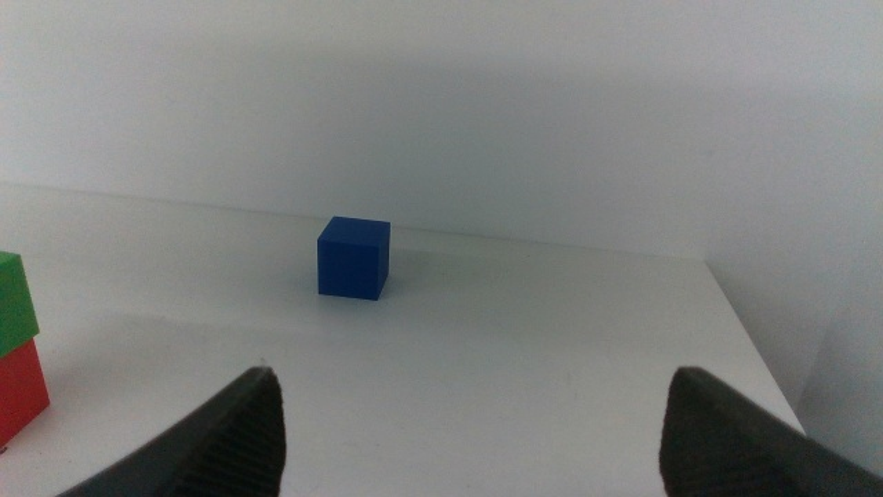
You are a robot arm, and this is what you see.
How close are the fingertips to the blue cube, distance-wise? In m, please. 0.392 m.
